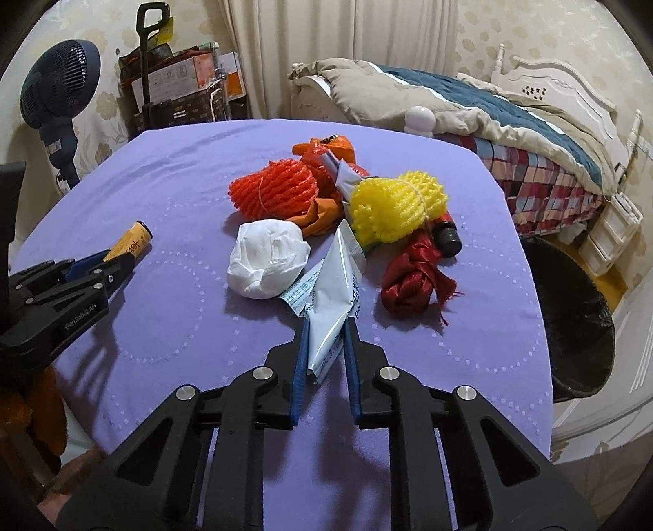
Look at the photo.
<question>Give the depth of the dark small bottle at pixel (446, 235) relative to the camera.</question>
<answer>179 millimeters.</answer>
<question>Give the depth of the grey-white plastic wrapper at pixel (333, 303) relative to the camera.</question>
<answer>122 millimeters.</answer>
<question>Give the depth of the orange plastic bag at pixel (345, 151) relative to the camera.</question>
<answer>248 millimeters.</answer>
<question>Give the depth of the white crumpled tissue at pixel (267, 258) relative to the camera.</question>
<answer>146 millimeters.</answer>
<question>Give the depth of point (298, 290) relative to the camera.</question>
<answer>151 millimeters.</answer>
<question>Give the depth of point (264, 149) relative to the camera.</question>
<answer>325 millimeters.</answer>
